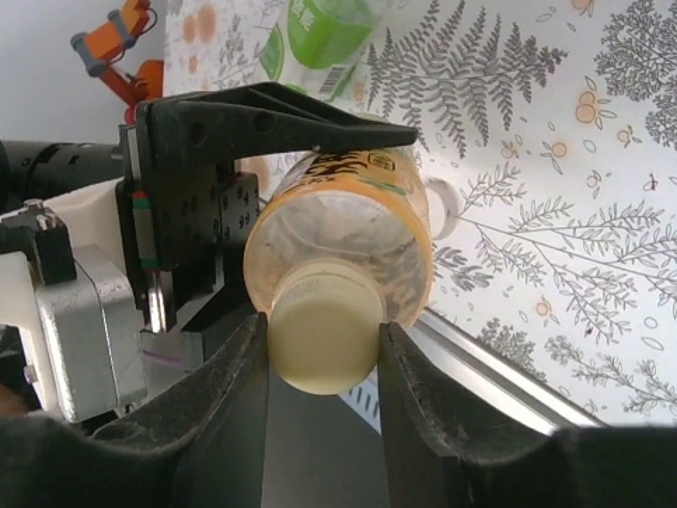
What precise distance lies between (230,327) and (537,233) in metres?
0.204

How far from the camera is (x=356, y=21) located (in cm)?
38.5

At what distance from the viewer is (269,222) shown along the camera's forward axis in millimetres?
178

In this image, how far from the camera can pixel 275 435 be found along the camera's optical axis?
0.610 metres

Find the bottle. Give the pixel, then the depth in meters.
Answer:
(337, 225), 0.175 meters

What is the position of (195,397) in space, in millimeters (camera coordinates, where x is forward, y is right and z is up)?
(88, -23, -23)

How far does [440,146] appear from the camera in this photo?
381mm

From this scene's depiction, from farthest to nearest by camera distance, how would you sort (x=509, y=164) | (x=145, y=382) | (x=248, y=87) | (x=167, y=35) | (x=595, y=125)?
(x=167, y=35)
(x=509, y=164)
(x=595, y=125)
(x=248, y=87)
(x=145, y=382)

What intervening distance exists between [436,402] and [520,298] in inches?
11.04

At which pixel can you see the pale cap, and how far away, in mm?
[323,333], 144 mm

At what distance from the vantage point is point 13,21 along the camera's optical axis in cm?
61.7

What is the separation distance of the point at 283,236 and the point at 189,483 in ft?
0.383

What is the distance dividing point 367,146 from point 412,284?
0.080 meters

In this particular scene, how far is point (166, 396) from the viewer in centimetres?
9.0

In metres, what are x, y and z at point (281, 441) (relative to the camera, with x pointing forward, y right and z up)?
(0.604, -0.063, -0.206)

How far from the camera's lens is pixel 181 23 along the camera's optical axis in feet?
2.085

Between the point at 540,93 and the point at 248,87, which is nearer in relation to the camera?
the point at 248,87

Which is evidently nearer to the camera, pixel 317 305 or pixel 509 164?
pixel 317 305

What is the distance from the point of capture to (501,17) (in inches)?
13.06
